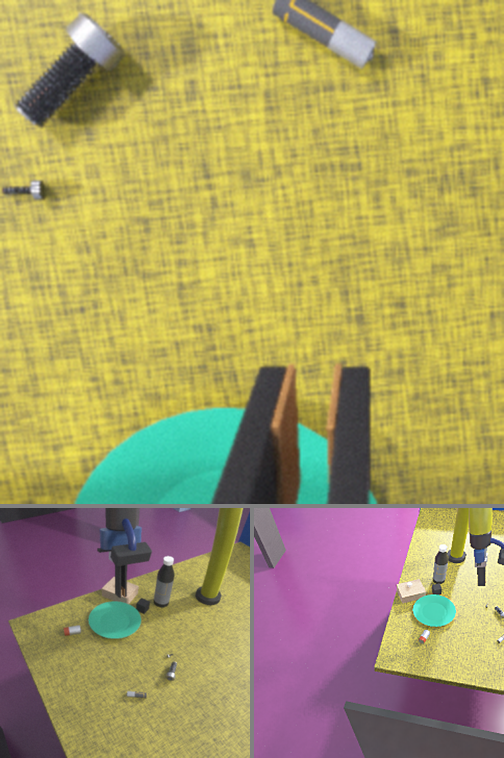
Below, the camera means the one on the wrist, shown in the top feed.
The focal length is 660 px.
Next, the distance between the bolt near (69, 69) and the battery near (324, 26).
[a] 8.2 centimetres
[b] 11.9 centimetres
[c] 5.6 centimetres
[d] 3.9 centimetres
[b]
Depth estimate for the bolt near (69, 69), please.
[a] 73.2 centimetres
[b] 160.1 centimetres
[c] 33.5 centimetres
[c]
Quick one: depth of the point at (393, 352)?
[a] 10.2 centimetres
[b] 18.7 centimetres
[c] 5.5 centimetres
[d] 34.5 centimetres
[d]
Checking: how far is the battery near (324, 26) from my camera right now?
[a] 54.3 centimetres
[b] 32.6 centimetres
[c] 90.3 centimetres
[b]
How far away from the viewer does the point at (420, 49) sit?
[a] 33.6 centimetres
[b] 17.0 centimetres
[a]
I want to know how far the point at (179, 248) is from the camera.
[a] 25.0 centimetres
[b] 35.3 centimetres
[b]
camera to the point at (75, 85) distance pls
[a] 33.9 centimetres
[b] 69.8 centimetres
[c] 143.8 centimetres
[a]
